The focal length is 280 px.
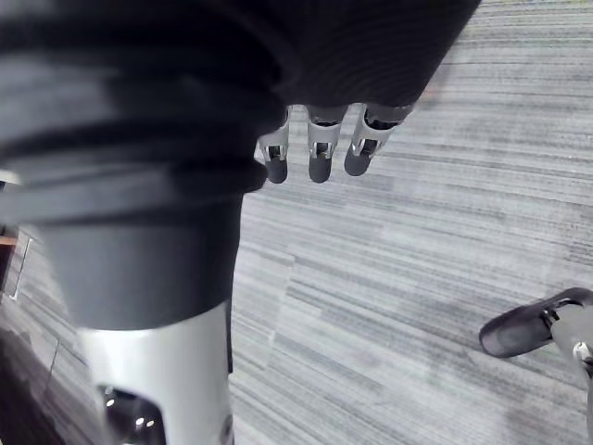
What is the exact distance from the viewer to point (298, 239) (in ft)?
2.31

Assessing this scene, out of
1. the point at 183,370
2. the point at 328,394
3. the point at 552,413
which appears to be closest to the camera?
the point at 183,370

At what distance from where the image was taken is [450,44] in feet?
0.25

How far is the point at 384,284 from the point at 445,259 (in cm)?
12.7

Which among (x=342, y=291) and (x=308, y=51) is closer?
(x=308, y=51)

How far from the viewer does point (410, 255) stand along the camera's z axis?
572mm

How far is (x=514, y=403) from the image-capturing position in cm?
46.8

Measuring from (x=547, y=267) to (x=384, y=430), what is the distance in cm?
42.6

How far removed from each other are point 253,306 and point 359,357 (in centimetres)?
30.0

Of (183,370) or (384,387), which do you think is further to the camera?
(384,387)

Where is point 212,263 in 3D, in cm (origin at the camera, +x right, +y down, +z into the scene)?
(-1.6, 0.6, 5.8)

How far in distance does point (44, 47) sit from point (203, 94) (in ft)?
0.07

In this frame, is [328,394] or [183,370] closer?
[183,370]

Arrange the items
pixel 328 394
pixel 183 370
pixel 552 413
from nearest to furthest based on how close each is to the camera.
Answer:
pixel 183 370
pixel 552 413
pixel 328 394

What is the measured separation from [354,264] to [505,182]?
321mm

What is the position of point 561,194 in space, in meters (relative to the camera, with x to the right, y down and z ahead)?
(0.468, -0.067, 0.473)

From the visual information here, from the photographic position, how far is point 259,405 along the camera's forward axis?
2.322 ft

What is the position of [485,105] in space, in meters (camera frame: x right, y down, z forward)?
(0.382, -0.249, 0.540)

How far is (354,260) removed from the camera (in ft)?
2.05

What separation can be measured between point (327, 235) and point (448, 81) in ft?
1.34

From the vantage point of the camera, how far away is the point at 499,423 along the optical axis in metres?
0.47

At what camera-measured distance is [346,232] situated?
2.107 ft

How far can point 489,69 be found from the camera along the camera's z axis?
54.2 centimetres
